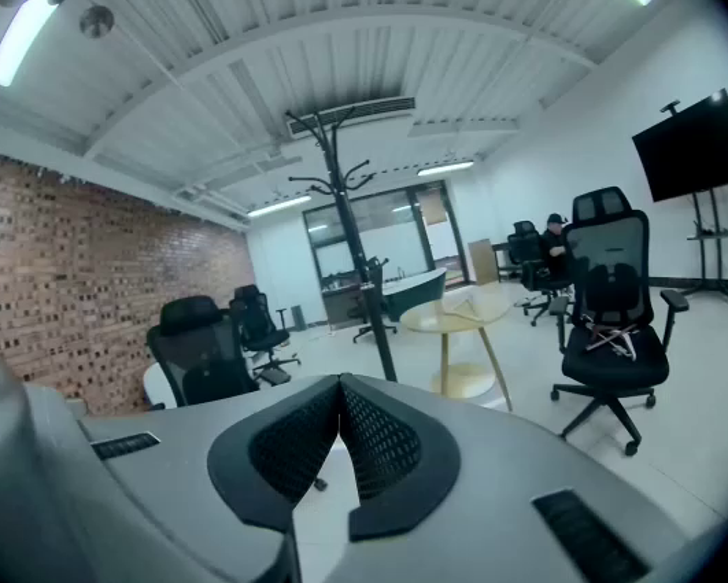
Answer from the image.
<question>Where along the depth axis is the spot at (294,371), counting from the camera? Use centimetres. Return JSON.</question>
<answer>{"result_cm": 316}</answer>
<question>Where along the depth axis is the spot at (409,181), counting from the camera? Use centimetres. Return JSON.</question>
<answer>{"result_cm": 566}</answer>
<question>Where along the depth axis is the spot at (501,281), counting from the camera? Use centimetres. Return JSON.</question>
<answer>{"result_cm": 546}</answer>
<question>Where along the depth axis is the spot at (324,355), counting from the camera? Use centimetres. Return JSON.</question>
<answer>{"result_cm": 362}</answer>
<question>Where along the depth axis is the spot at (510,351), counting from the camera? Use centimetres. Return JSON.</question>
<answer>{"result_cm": 235}</answer>
